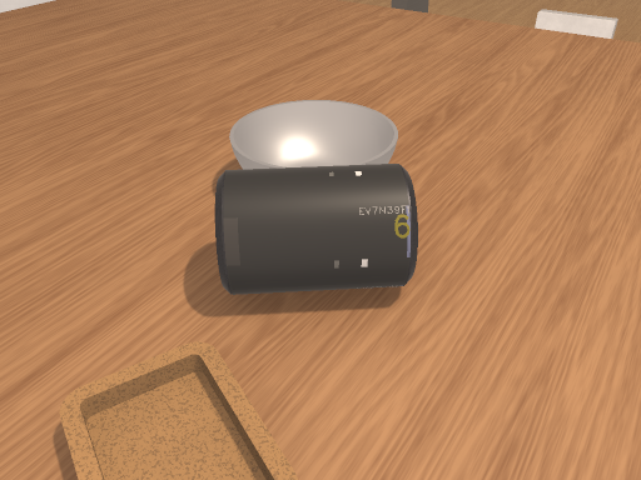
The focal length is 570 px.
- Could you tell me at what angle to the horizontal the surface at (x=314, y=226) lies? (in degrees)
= 54
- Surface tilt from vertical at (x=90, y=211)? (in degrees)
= 90
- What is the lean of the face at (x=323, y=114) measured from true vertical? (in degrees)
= 17
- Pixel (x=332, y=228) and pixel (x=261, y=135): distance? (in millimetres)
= 191
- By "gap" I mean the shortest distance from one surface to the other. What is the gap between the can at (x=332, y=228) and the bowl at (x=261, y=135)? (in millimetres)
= 18
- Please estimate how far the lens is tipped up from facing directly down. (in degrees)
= 55
